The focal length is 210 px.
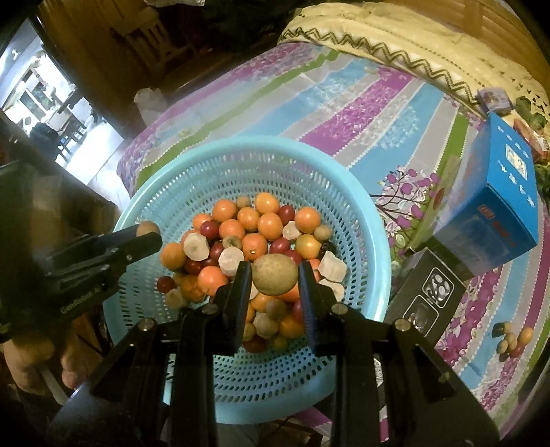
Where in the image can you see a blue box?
(498,193)

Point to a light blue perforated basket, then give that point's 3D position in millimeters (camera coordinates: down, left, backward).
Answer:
[361,206], at (-12, -92, -203)

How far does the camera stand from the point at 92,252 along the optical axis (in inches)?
5.33

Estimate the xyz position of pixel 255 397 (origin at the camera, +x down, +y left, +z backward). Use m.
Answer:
(0.173, 0.015, -0.149)

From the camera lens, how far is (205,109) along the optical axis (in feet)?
1.652

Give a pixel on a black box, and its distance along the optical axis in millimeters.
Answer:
(430,296), 150 millimeters

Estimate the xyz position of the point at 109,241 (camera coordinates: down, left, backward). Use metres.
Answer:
(0.021, 0.148, -0.150)

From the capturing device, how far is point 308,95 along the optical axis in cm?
44.6

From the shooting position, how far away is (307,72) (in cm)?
49.5

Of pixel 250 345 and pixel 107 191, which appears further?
pixel 107 191

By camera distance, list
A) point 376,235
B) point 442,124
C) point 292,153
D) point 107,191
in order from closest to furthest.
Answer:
1. point 376,235
2. point 292,153
3. point 442,124
4. point 107,191

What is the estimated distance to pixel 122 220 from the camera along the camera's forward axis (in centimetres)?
25.5

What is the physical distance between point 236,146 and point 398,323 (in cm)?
28.2

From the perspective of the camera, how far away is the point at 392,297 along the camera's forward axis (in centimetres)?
16.1

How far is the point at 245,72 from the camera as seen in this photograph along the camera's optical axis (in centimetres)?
58.5

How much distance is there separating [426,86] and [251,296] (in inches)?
27.90

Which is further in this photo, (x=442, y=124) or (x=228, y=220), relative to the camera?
(x=442, y=124)

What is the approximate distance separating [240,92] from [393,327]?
1.990 feet

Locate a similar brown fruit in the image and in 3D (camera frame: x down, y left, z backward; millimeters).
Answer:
(275, 273), at (29, -2, -110)

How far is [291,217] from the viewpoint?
31.0cm

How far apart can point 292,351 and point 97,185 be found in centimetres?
208.1
